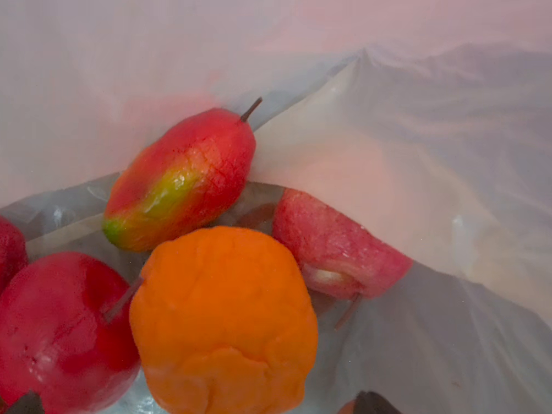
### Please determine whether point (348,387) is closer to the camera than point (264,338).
No

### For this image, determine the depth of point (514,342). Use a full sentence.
From where the picture was taken, point (514,342) is about 19.4 cm away.

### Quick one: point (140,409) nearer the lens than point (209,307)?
No

